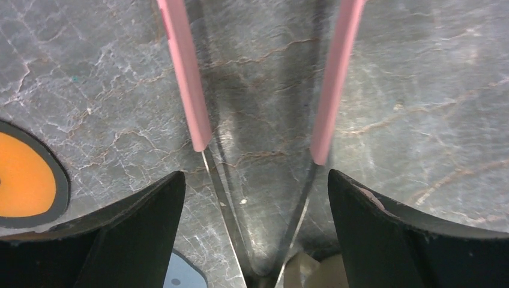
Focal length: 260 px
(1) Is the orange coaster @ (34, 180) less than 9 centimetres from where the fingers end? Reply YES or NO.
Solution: NO.
